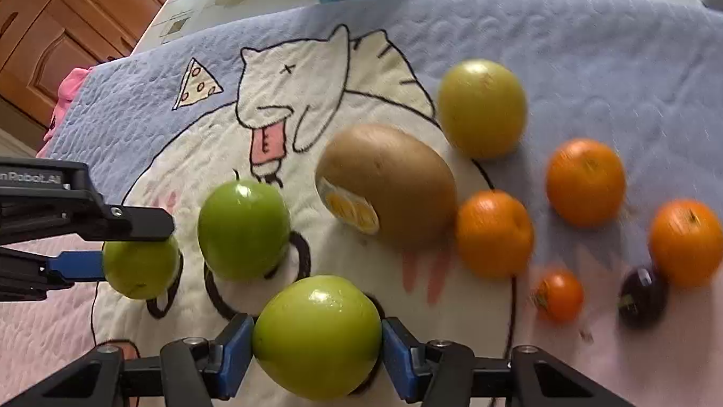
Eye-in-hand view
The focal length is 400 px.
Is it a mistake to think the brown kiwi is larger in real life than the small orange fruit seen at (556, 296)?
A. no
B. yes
A
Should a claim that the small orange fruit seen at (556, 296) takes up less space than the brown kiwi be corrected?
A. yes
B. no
B
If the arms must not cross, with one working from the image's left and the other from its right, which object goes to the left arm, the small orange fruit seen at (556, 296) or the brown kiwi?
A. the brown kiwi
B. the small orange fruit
A
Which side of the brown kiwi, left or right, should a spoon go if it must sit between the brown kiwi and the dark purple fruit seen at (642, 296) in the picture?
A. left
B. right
B
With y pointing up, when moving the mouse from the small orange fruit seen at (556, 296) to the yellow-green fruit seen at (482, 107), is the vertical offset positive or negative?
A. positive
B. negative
A
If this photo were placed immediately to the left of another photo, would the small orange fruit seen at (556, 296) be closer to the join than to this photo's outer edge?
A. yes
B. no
A
